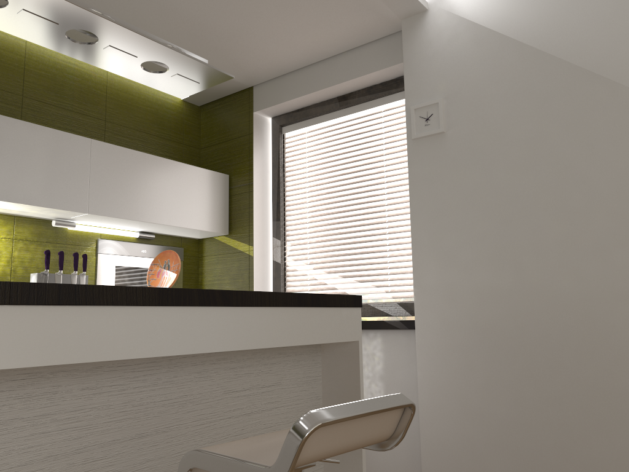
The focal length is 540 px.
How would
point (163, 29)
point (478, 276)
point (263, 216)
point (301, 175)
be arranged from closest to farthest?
1. point (478, 276)
2. point (163, 29)
3. point (263, 216)
4. point (301, 175)

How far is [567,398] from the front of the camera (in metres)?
2.31

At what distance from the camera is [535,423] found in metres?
2.38

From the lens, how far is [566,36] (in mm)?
2474

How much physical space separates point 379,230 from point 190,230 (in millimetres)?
9396

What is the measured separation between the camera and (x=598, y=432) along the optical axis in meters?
2.23

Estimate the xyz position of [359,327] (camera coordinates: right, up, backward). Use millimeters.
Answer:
(193, -395, -2357)

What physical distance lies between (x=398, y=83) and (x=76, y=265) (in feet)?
7.15

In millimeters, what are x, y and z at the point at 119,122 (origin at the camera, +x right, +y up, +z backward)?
(-1295, 753, -3618)

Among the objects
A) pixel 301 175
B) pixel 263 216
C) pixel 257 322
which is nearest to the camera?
pixel 257 322

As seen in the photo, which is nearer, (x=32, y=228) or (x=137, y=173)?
(x=32, y=228)

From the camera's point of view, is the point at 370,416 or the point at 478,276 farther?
the point at 478,276

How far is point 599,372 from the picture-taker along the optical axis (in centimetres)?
225

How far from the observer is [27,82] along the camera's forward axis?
3157mm

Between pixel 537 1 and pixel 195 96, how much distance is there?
7.88 feet

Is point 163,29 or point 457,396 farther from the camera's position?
point 163,29

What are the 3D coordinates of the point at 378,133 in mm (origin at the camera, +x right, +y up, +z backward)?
(398, 641, -3414)

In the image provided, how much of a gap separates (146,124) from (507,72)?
2400 millimetres

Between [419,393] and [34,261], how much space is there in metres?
2.23

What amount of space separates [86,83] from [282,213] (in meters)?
1.51

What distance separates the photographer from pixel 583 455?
7.39 ft

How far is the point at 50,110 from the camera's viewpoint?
10.7 ft

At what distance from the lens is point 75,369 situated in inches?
61.2
